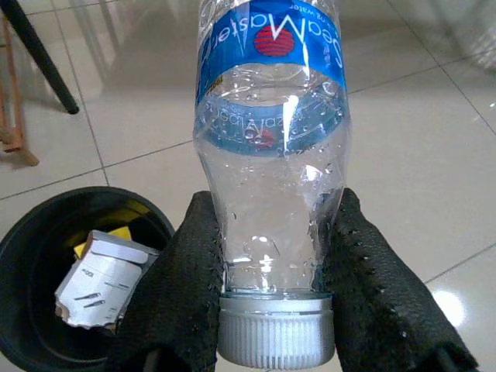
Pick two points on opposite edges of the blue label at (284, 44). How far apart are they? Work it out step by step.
Physical size ≈ 4.0 cm
Edges: (199, 54), (339, 39)
Size in the image = √((339 - 199)² + (54 - 39)²) = 141 px
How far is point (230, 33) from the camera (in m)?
0.08
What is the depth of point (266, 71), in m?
0.08
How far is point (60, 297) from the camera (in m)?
0.48
